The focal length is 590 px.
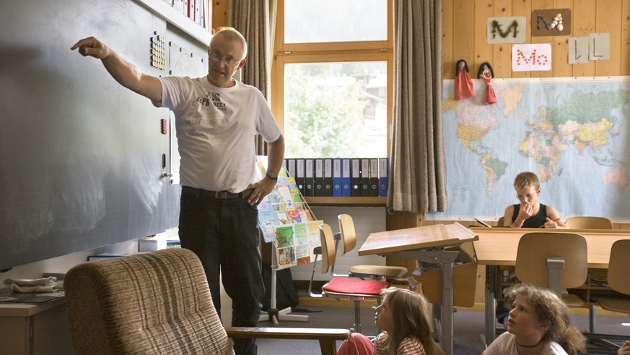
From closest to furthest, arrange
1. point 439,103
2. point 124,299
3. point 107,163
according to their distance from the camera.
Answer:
point 124,299, point 107,163, point 439,103

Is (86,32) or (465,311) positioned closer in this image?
(86,32)

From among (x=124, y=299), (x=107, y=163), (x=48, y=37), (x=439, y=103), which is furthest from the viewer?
(x=439, y=103)

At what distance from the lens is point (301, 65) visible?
536 centimetres

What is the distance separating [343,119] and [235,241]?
10.00 ft

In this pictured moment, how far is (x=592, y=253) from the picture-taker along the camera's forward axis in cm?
299

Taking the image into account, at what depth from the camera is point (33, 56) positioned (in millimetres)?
2127

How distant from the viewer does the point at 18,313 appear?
5.82 feet

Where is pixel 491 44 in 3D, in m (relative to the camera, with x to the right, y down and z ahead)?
(1.49, -1.12, 4.96)

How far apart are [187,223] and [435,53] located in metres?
3.19

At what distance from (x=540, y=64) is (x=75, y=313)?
4.42 m

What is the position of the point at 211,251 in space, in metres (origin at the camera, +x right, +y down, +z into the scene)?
(-0.42, 0.30, 2.38)

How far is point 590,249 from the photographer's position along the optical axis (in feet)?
10.1

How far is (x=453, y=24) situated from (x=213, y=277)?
3477 millimetres

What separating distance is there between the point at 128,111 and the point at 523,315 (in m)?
2.02

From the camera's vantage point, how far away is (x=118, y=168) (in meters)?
2.78

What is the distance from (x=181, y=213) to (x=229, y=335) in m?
0.69

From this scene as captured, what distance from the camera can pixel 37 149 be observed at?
7.04ft

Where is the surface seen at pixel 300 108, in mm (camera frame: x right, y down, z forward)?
(-132, -632, 5363)

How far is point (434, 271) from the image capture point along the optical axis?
2887mm

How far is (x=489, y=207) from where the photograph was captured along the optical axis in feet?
16.4

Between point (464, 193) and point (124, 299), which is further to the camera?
point (464, 193)

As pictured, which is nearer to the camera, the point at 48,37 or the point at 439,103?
the point at 48,37
